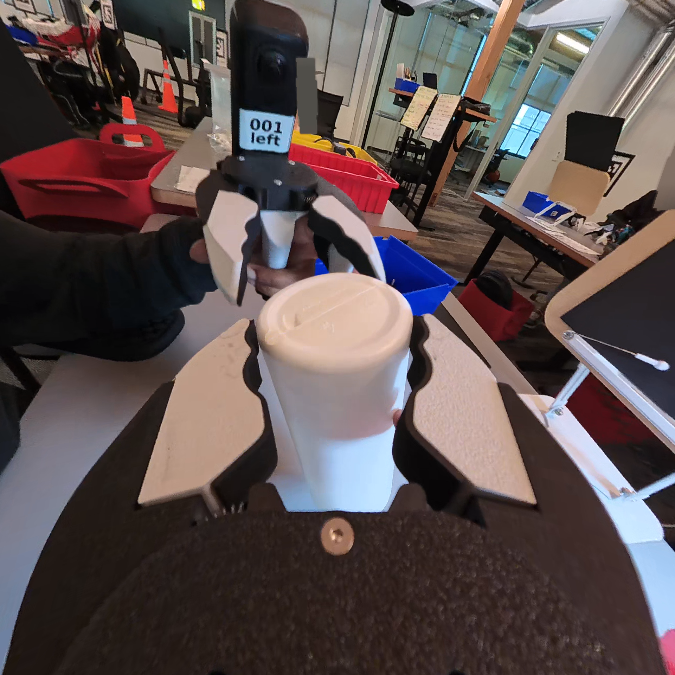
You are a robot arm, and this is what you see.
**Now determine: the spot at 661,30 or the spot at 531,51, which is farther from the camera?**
spot at 531,51

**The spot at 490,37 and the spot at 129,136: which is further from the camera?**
spot at 490,37

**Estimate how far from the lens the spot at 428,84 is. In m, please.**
2.99

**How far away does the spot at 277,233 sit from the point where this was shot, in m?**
0.22

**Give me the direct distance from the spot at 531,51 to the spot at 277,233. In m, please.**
6.99

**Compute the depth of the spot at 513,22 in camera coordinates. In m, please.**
3.22

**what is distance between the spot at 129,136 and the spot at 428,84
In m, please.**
3.21

